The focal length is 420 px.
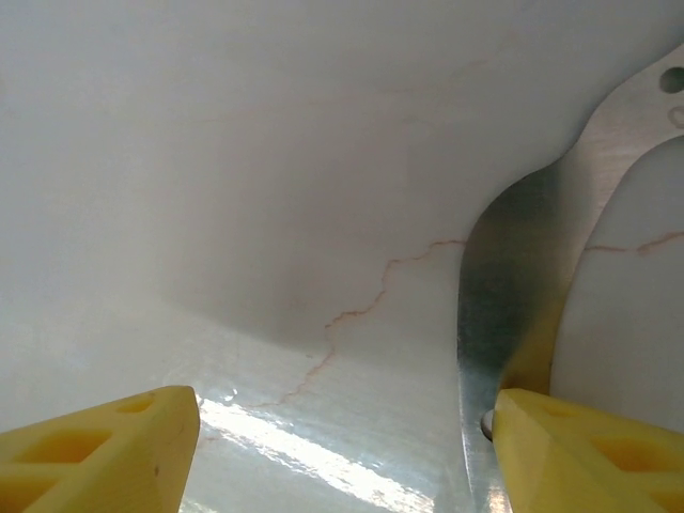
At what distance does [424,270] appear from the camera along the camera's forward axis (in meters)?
0.092

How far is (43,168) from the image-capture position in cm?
11.6

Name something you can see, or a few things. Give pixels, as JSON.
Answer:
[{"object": "band", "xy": [502, 300]}]

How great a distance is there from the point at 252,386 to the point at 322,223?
48 mm

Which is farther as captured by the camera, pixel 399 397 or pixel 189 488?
pixel 189 488

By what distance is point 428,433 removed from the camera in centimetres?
9.9

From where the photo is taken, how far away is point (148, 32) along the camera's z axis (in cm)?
10.0

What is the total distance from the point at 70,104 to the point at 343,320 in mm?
91

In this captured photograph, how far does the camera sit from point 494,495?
97 millimetres

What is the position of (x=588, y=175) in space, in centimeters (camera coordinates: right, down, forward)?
(4.8, -1.5, 8.0)

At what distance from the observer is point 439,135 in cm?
8.6

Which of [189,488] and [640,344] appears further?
[189,488]

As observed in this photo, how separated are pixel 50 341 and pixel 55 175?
5.1 cm

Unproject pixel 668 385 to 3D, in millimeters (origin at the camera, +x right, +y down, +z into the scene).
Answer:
(65, 26, 83)

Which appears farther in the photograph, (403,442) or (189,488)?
(189,488)

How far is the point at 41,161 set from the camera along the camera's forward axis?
0.116 m

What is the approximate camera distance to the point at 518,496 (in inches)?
3.28

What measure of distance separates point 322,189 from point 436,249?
29mm
